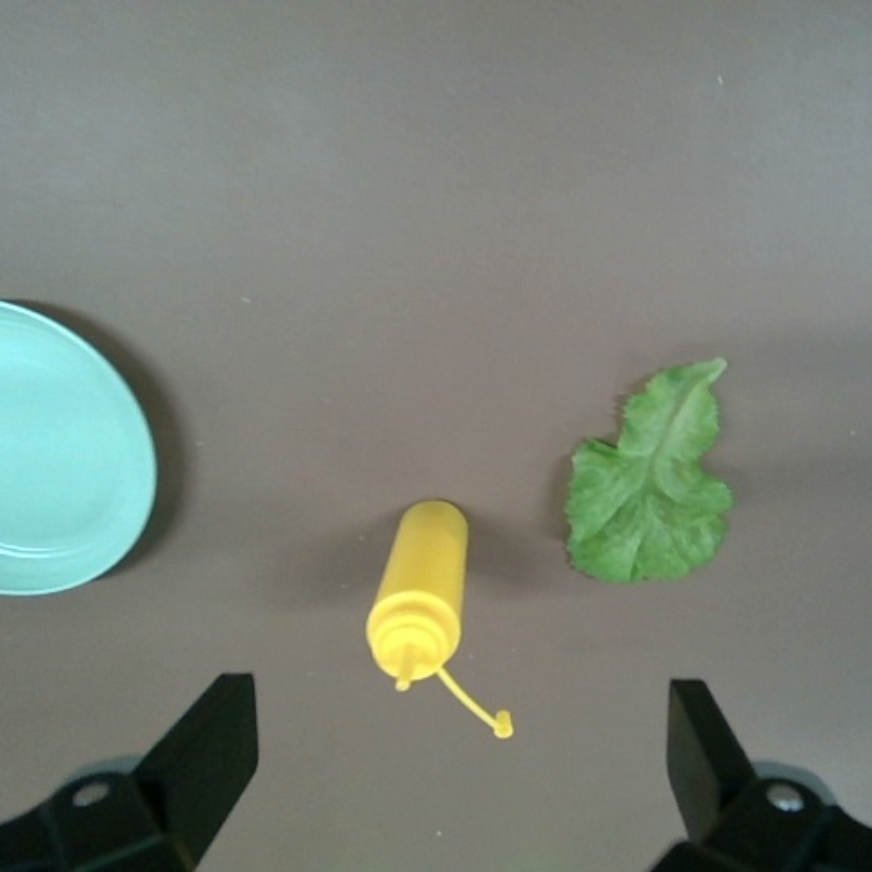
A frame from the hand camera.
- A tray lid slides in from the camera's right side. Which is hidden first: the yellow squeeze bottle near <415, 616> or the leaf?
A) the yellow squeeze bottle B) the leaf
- B
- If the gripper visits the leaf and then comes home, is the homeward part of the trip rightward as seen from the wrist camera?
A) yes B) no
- B
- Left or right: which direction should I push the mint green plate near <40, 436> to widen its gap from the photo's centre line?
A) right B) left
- B
